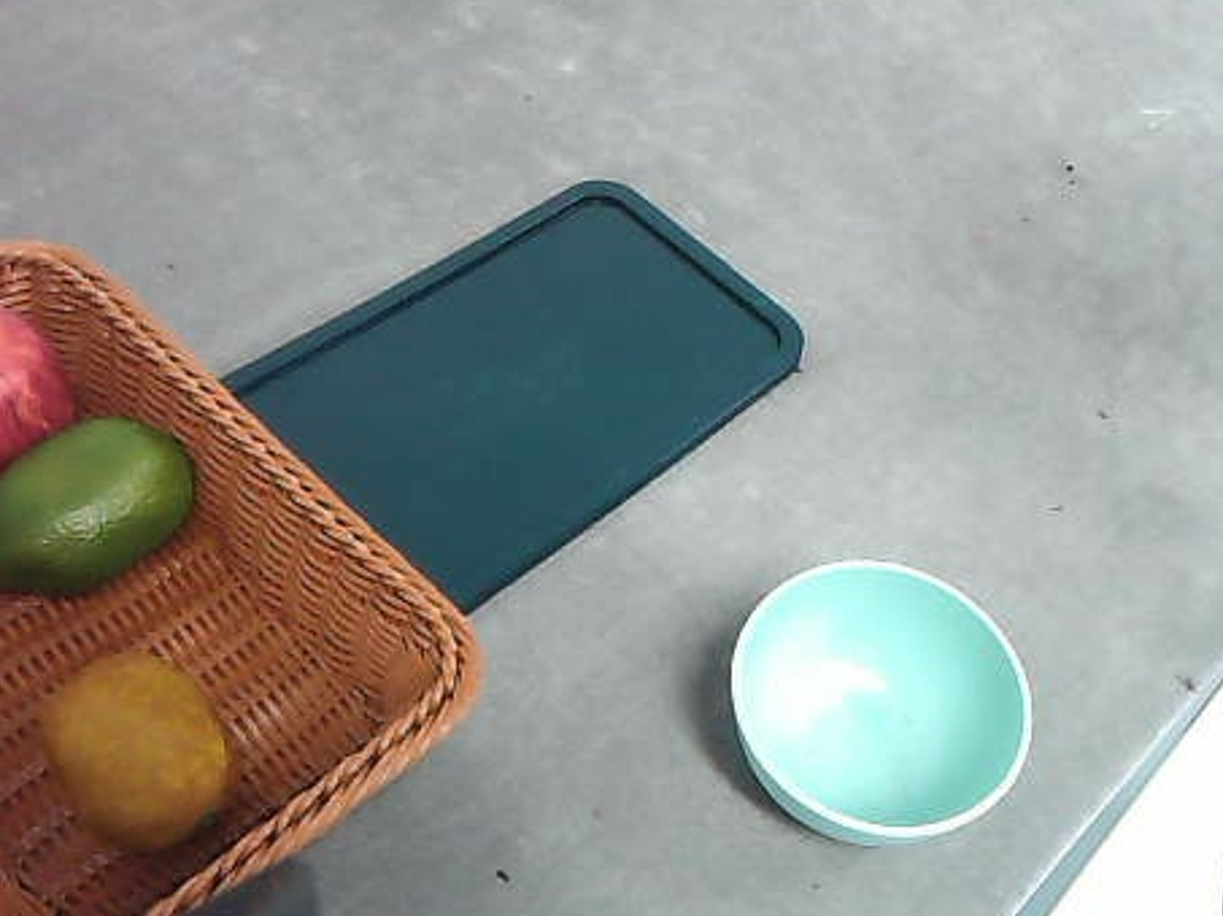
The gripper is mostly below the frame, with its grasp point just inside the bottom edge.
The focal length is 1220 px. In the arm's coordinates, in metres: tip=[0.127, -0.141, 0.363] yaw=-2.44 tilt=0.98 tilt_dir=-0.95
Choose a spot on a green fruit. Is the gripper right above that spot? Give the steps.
Green fruit: at (98, 495)
Spot straight below the gripper: below the image
Gap right in the image ~ -0.221 m
Gap up in the image ~ 0.250 m
Image right, in the arm's axes = (cos(yaw), sin(yaw)) = (cos(-2.44), sin(-2.44)) = (-0.764, -0.645)
Image up, in the arm's axes = (-sin(yaw), cos(yaw)) = (0.645, -0.764)
Move = gap right * image right + gap up * image up = -0.221 * (-0.764, -0.645) + 0.250 * (0.645, -0.764) = (0.330, -0.048) m
Target = tip + move = (0.127, -0.141) + (0.330, -0.048) = (0.457, -0.189) m
Length of the move = sqrt(0.330**2 + (-0.048)**2) = 0.333 m
Lined up (within 0.02 m)? 0.333 >= 0.02, so no
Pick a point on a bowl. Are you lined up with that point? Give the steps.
Bowl: at (878, 690)
Spot straight below the gripper: below the image
Gap right in the image ~ 0.086 m
Gap up in the image ~ 0.231 m
Image right, in the arm's axes = (cos(yaw), sin(yaw)) = (cos(-2.44), sin(-2.44)) = (-0.764, -0.645)
Image up, in the arm's axes = (-sin(yaw), cos(yaw)) = (0.645, -0.764)
Move = gap right * image right + gap up * image up = 0.086 * (-0.764, -0.645) + 0.231 * (0.645, -0.764) = (0.083, -0.232) m
Target = tip + move = (0.127, -0.141) + (0.083, -0.232) = (0.210, -0.373) m
Length of the move = sqrt(0.083**2 + (-0.232)**2) = 0.246 m
Lined up (within 0.02 m)? 0.246 >= 0.02, so no
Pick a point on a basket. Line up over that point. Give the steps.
Basket: at (333, 657)
Spot straight below the gripper: below the image
Gap right in the image ~ -0.139 m
Gap up in the image ~ 0.216 m
Image right, in the arm's axes = (cos(yaw), sin(yaw)) = (cos(-2.44), sin(-2.44)) = (-0.764, -0.645)
Image up, in the arm's axes = (-sin(yaw), cos(yaw)) = (0.645, -0.764)
Move = gap right * image right + gap up * image up = -0.139 * (-0.764, -0.645) + 0.216 * (0.645, -0.764) = (0.246, -0.075) m
Target = tip + move = (0.127, -0.141) + (0.246, -0.075) = (0.373, -0.216) m
Length of the move = sqrt(0.246**2 + (-0.075)**2) = 0.257 m
Already lined up (within 0.02 m)? 0.257 >= 0.02, so no
